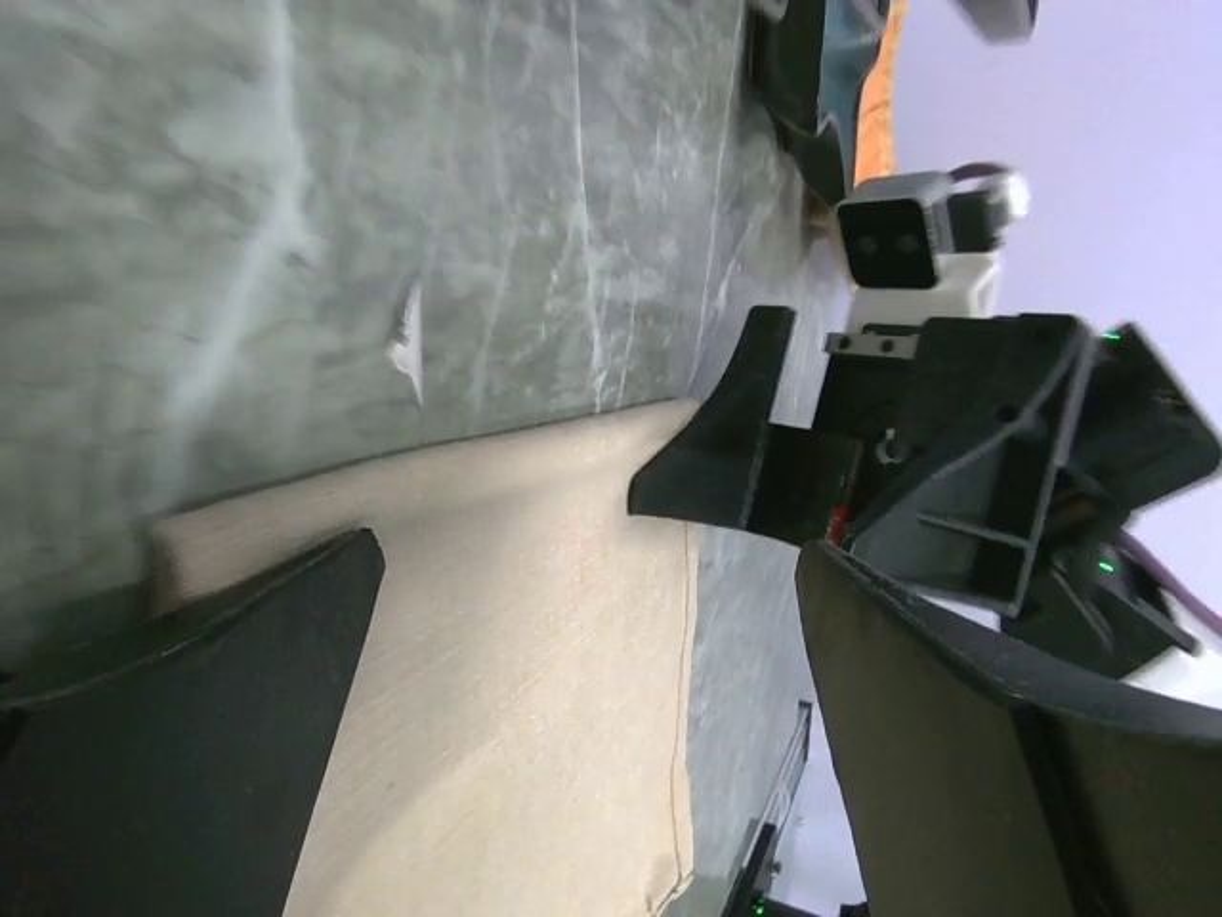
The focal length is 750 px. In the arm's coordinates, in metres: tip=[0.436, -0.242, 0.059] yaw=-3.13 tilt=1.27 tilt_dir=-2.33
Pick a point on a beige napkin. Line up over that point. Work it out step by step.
Beige napkin: at (506, 782)
Going straight down, the gripper lands at: (401, 530)
Offset right in the picture: about 0.048 m
Offset up in the picture: about -0.088 m
Picture right, in the arm's axes = (cos(yaw), sin(yaw)) = (cos(-3.13), sin(-3.13)) = (-1.000, -0.012)
Picture up, in the arm's axes = (-sin(yaw), cos(yaw)) = (0.012, -1.000)
Move = offset right * picture right + offset up * picture up = 0.048 * (-1.000, -0.012) + (-0.088) * (0.012, -1.000) = (-0.049, 0.087) m
Target = tip + move = (0.436, -0.242) + (-0.049, 0.087) = (0.387, -0.155) m
Length of the move = sqrt((-0.049)^2 + 0.087^2) = 0.100 m
Lined up before the move (within 0.02 m)? 0.100 >= 0.02, so no
